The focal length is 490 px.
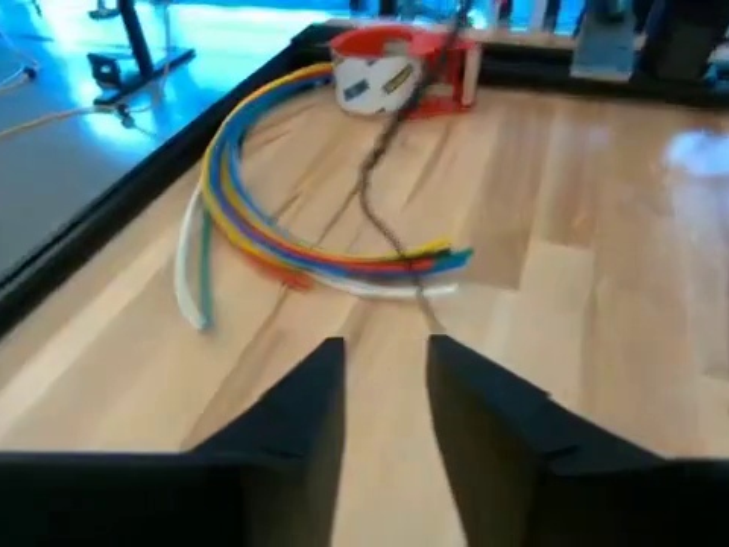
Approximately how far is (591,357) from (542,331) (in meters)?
0.027

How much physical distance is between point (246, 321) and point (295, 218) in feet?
0.329

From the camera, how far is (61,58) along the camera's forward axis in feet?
9.423

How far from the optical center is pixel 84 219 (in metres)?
0.328

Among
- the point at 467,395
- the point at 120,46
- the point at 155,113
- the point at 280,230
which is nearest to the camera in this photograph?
the point at 467,395

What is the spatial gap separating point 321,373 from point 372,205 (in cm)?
28.4

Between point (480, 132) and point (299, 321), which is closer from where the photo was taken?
point (299, 321)

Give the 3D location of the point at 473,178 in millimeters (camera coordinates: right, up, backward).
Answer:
(82, 72, -382)

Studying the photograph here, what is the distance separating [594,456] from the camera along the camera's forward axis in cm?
5.7

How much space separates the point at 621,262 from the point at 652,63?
0.807 ft

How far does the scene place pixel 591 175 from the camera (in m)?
0.381

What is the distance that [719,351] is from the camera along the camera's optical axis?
261mm

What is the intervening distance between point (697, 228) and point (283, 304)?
27.2 centimetres

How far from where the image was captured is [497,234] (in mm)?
333

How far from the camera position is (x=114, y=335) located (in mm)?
273

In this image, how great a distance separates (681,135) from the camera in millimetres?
419

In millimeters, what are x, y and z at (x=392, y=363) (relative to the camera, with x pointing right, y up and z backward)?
(14, -47, -258)

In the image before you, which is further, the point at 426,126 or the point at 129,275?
the point at 426,126

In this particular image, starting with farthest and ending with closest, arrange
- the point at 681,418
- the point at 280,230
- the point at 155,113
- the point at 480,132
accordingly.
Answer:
the point at 155,113 → the point at 480,132 → the point at 280,230 → the point at 681,418

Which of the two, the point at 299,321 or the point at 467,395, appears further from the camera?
the point at 299,321

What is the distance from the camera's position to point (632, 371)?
0.254 metres

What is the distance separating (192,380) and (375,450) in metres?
0.102

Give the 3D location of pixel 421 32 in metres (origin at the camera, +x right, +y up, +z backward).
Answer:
(0.051, 0.218, -0.449)
